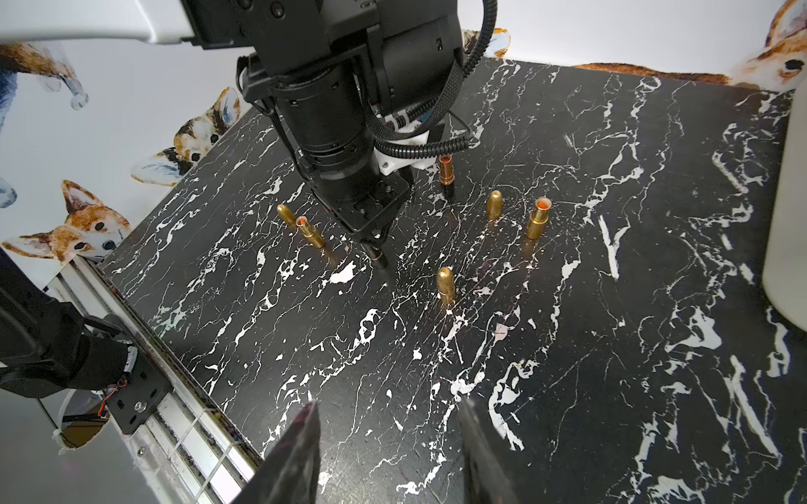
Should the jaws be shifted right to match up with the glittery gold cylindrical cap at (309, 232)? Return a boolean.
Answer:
false
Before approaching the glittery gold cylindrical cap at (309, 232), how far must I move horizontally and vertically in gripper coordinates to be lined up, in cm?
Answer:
left: 12.0 centimetres, down: 6.6 centimetres
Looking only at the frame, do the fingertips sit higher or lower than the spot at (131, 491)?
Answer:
higher
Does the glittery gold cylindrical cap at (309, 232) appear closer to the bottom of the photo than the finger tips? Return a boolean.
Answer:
false
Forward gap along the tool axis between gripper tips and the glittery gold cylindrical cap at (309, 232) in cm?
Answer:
31.2 centimetres
